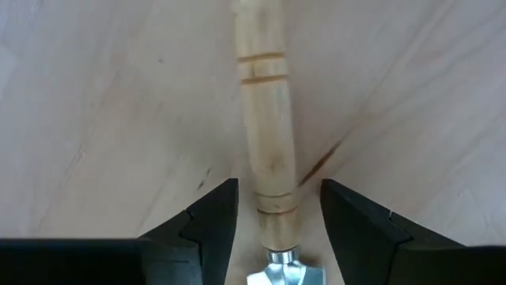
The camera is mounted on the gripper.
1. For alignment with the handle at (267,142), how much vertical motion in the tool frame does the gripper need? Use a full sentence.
In the gripper frame, the vertical correction needed to align with the handle at (267,142) is 2.2 centimeters up.
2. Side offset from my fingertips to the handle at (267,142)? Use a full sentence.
The left/right displacement of the handle at (267,142) relative to the tool tip is 0.5 centimeters left.
